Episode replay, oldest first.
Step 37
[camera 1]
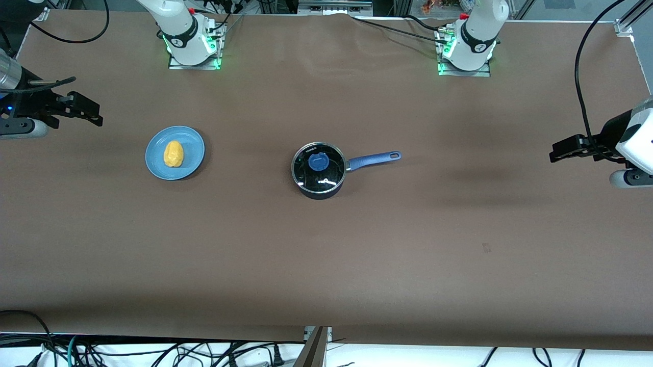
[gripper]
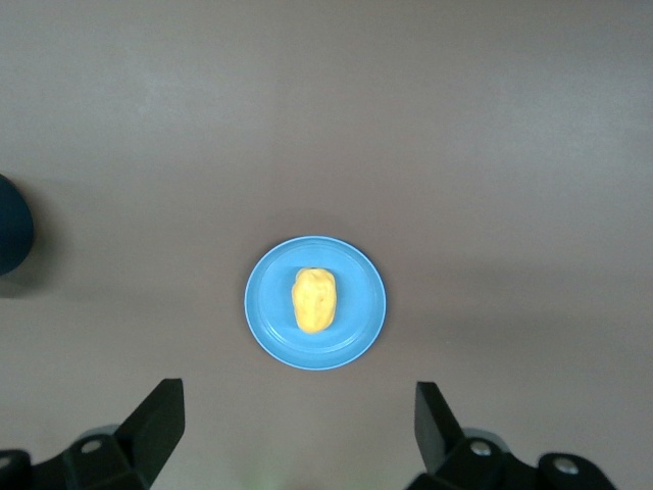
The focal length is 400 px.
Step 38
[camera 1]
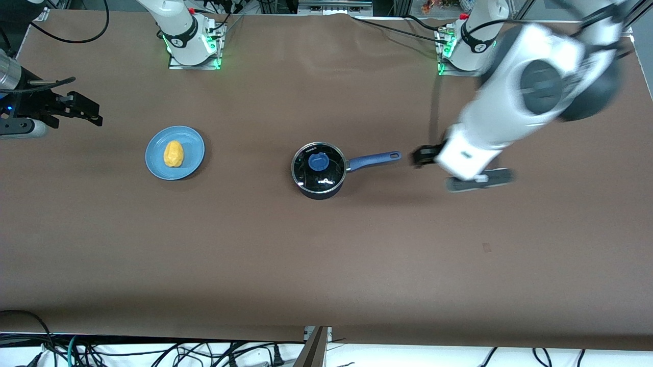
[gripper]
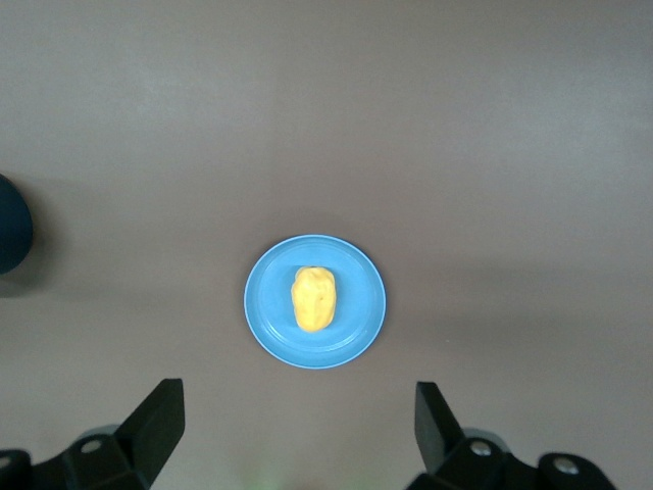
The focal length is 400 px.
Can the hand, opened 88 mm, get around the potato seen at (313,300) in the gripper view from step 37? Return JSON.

{"value": true}

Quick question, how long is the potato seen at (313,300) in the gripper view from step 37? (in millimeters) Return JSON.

{"value_mm": 88}

